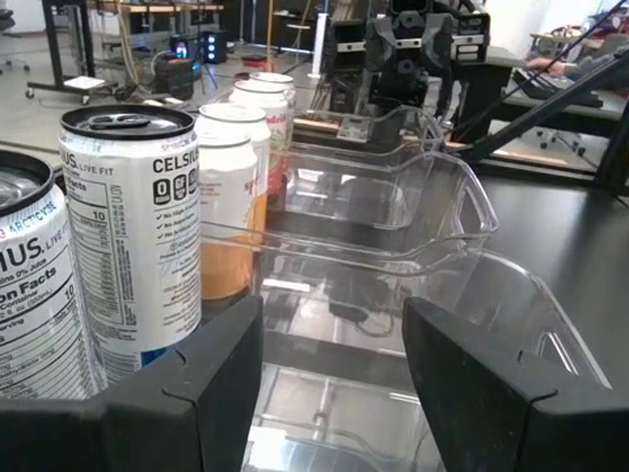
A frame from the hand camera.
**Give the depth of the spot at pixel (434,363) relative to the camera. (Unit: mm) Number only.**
88

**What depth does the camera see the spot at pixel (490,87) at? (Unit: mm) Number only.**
1136

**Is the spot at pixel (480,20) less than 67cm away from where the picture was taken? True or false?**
True.

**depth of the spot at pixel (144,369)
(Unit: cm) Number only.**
6.6

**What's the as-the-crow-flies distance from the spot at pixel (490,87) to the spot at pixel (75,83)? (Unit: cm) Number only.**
442.9

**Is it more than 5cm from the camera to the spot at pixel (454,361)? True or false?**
True.

